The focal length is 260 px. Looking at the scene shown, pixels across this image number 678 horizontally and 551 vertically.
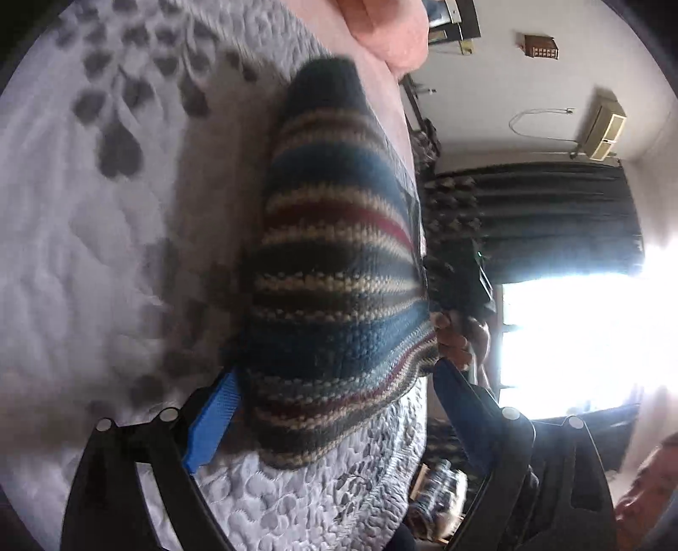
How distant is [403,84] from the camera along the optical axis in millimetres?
1091

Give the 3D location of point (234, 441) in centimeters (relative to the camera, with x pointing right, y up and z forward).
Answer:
(-5.1, -7.6, 10.5)

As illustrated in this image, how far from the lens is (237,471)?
0.335 ft

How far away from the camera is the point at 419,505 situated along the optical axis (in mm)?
851

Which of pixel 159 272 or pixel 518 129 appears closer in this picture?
pixel 159 272

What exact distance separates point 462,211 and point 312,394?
8.024 ft

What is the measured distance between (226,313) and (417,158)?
2.240m

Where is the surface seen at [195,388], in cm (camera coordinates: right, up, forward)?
(-6.0, -4.2, 9.2)

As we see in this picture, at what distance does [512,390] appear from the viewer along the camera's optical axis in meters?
1.947

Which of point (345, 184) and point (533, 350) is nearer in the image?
point (345, 184)

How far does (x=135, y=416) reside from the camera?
6.3 centimetres

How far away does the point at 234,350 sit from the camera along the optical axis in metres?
0.115

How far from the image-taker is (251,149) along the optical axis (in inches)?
5.05

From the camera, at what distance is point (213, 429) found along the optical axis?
3.00 inches

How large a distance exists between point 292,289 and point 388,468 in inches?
15.24

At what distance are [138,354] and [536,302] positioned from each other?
2.646m

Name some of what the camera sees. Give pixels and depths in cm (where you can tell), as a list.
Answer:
- grey quilted bedspread [85,254]
- striped knit sweater [334,271]: 10.0 cm
- pink pillow [390,25]
- person [648,487]

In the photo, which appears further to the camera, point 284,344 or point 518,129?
point 518,129
